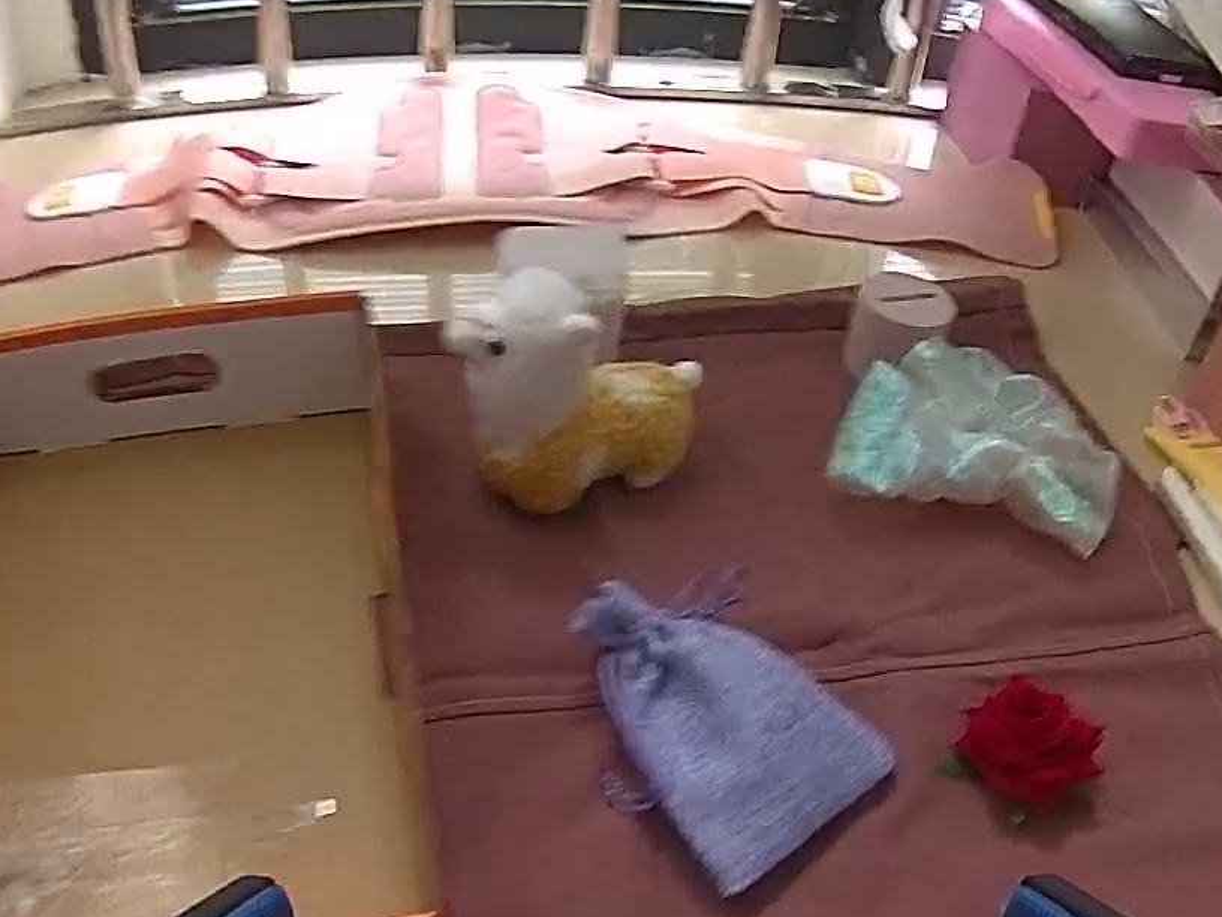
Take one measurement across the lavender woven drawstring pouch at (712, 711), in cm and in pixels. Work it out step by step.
Actual size ≈ 12.7 cm
Edge pixels: (603, 585), (816, 832)
Size in the image = √((816 - 603)² + (832 - 585)²) = 326 px
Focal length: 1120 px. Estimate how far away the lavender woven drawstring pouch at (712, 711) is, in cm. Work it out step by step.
Depth = focal length × actual size / size in the image = 1120 × 12.7 / 326 = 43.6 cm
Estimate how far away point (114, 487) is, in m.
0.509
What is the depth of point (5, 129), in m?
0.776
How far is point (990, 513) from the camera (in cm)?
55.7
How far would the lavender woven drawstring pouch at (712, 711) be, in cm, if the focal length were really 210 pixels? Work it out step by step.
Depth = focal length × actual size / size in the image = 210 × 12.7 / 326 = 8.2 cm
